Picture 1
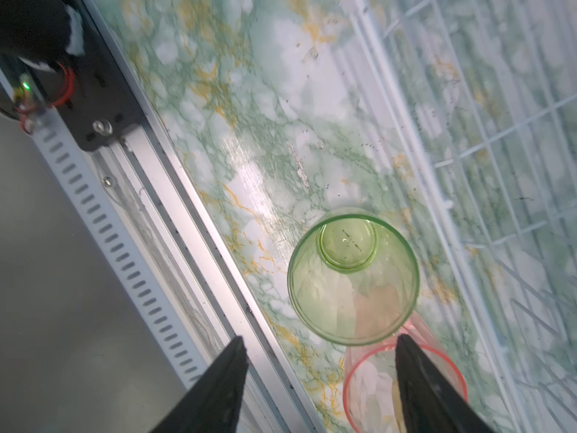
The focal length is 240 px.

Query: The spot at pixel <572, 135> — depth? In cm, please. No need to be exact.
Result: 18 cm
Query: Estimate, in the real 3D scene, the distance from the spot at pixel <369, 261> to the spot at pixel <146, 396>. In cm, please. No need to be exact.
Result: 31 cm
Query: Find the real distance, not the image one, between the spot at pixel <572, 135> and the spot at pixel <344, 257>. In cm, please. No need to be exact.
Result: 23 cm
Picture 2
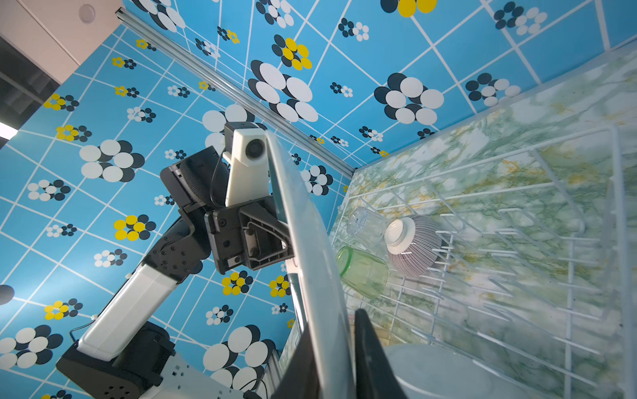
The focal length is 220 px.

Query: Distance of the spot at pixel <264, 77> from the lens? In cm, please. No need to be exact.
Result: 72 cm
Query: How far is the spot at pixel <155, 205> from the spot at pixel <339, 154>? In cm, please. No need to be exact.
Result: 68 cm
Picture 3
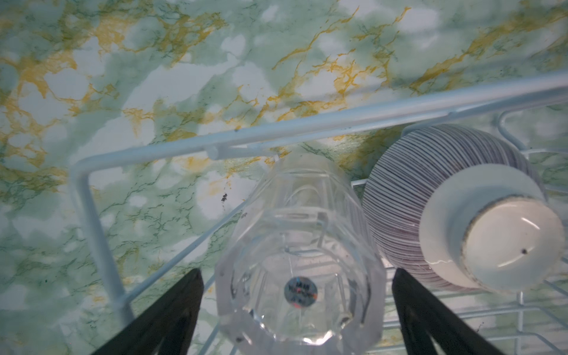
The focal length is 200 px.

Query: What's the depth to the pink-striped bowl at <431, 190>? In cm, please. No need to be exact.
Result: 12 cm
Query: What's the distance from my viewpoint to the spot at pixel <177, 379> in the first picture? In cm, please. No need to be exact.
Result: 31 cm
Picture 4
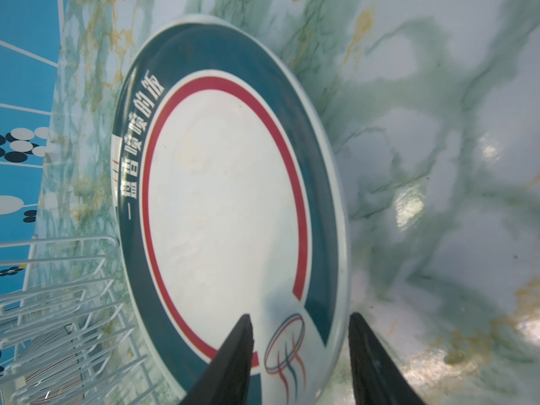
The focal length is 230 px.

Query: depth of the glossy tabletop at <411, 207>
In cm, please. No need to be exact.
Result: 9 cm
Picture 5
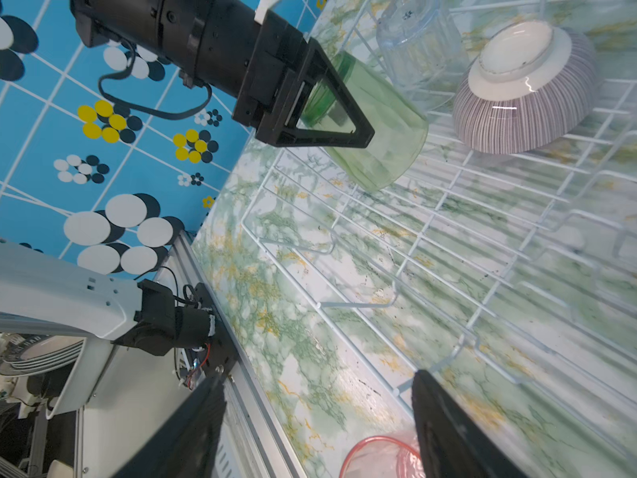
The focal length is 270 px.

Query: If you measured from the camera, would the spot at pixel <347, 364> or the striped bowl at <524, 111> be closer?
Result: the striped bowl at <524, 111>
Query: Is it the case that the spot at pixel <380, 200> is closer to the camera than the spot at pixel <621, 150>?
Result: no
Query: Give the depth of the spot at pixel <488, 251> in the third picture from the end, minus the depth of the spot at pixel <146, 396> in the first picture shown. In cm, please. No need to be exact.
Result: -22 cm
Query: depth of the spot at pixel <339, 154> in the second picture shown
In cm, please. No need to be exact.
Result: 95 cm
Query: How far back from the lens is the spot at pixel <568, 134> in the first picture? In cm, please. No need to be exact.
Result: 18 cm
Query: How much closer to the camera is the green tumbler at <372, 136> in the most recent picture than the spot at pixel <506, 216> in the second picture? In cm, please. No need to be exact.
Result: 11 cm
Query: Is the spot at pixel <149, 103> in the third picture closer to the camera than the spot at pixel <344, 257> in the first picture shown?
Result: yes
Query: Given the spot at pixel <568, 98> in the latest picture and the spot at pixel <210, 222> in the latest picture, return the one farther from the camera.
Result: the spot at pixel <210, 222> in the latest picture
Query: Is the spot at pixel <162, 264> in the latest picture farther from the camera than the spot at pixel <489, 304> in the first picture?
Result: yes
